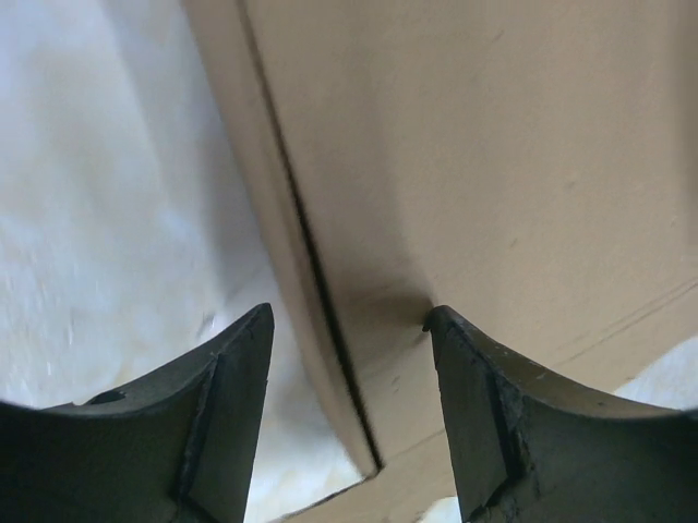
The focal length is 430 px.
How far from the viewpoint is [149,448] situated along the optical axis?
6.2 centimetres

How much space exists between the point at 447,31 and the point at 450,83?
1.9cm

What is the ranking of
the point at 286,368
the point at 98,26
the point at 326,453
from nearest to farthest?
the point at 98,26 → the point at 286,368 → the point at 326,453

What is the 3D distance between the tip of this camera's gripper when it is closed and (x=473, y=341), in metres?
0.050

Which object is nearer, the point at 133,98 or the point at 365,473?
the point at 133,98

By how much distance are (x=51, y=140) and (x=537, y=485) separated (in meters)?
0.172

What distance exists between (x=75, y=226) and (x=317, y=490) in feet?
0.581

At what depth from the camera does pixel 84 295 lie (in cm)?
16.0

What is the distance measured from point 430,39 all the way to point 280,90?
0.203 ft

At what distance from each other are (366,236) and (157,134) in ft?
0.289

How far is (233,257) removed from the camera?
17.9 centimetres

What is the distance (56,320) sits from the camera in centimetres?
15.8

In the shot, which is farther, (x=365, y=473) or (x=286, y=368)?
(x=365, y=473)

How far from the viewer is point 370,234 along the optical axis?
17.5 cm

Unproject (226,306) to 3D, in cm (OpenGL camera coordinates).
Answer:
(-5.5, -1.9, -18.3)

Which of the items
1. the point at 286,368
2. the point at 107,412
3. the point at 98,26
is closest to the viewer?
the point at 107,412

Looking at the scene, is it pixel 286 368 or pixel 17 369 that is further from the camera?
pixel 286 368

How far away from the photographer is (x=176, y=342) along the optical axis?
0.178 meters

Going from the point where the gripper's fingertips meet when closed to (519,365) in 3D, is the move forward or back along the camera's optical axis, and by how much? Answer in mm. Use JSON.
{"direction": "back", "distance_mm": 56}

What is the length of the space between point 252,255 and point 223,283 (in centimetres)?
1.7

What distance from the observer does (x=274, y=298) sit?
0.191m

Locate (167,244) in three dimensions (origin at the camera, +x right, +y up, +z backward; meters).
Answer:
(-0.074, 0.007, -0.167)

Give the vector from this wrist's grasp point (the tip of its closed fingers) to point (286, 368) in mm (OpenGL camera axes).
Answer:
(-33, -32, -53)

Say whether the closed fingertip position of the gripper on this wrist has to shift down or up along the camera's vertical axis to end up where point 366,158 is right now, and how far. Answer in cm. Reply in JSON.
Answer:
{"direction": "up", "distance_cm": 6.0}

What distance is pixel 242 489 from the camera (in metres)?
0.112

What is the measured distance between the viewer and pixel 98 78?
145 mm

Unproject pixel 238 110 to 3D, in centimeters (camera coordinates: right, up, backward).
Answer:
(-4.4, 5.8, -16.1)
